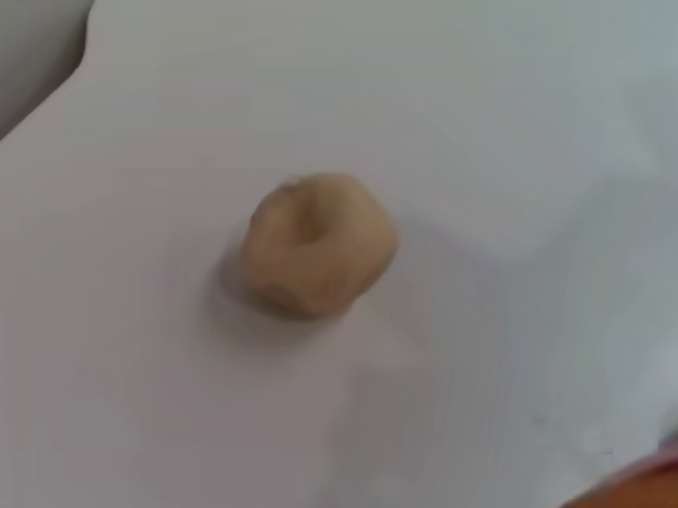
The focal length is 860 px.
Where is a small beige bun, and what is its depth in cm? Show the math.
Location: (318, 246)
Edges: (272, 312), (360, 181)
Size in pixels = sqrt((360 - 272)^2 + (312 - 181)^2) = 158 px
Physical size ≈ 6.5 cm
Depth = focal length * physical size / size in pixels = 860 * 6.5 / 158 = 35.4 cm
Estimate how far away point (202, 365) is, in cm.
34.1
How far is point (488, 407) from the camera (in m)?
0.34
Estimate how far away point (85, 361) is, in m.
0.34
